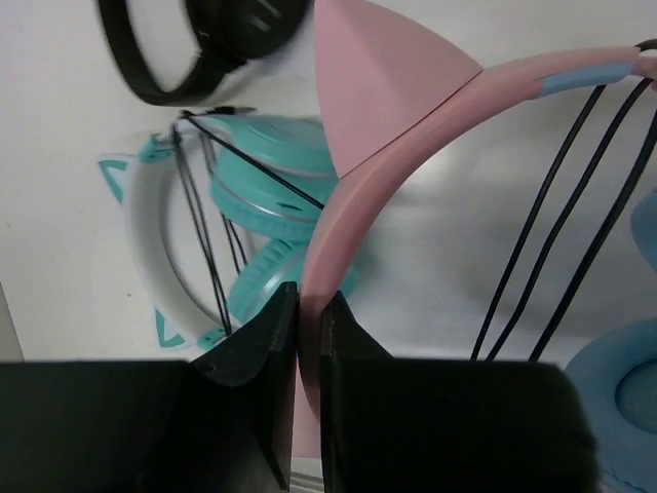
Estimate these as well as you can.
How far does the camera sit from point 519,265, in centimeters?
~23.6 centimeters

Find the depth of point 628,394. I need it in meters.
~0.160 meters

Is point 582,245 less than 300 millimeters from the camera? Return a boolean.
True

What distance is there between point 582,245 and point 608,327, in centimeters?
~4.9 centimeters

